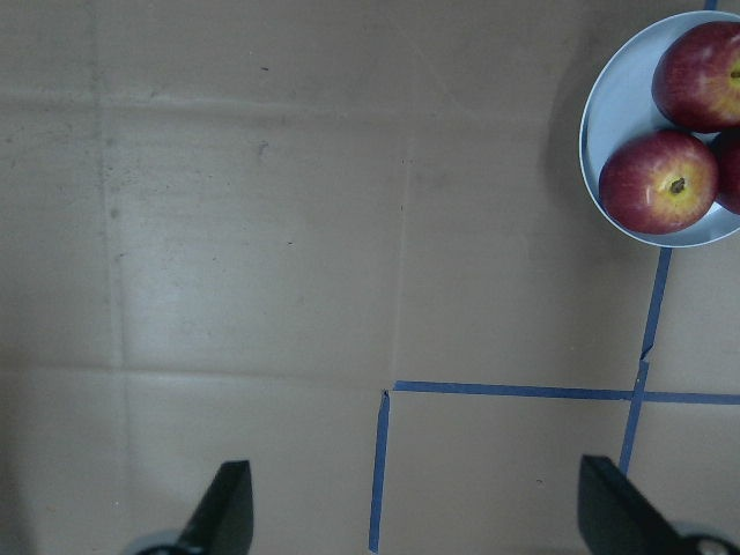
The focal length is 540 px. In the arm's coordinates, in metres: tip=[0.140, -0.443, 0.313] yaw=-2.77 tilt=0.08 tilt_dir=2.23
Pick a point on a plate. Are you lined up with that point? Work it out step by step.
Plate: pixel (620, 112)
Spot straight below the gripper: (380, 281)
Gap right in the image ≈ 0.195 m
Gap up in the image ≈ 0.135 m
Image right, in the arm's axes = (cos(yaw), sin(yaw)) = (cos(-2.77), sin(-2.77)) = (-0.932, -0.363)
Image up, in the arm's axes = (-sin(yaw), cos(yaw)) = (0.363, -0.932)
Move = gap right × image right + gap up × image up = 0.195 × (-0.932, -0.363) + 0.135 × (0.363, -0.932) = (-0.133, -0.197) m
Goal = tip + move = (0.140, -0.443) + (-0.133, -0.197) = (0.007, -0.640) m
Length of the move = √((-0.133)² + (-0.197)²) = 0.238 m
Lined up (within 0.02 m)? 0.238 ≥ 0.02, so no
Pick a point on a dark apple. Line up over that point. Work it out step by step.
Dark apple: pixel (659, 179)
Spot straight below the gripper: (380, 281)
Gap right in the image ≈ 0.199 m
Gap up in the image ≈ 0.082 m
Image right, in the arm's axes = (cos(yaw), sin(yaw)) = (cos(-2.77), sin(-2.77)) = (-0.932, -0.363)
Image up, in the arm's axes = (-sin(yaw), cos(yaw)) = (0.363, -0.932)
Move = gap right × image right + gap up × image up = 0.199 × (-0.932, -0.363) + 0.082 × (0.363, -0.932) = (-0.156, -0.149) m
Goal = tip + move = (0.140, -0.443) + (-0.156, -0.149) = (-0.016, -0.592) m
Length of the move = √((-0.156)² + (-0.149)²) = 0.216 m
Lined up before the move (within 0.02 m)? 0.216 ≥ 0.02, so no
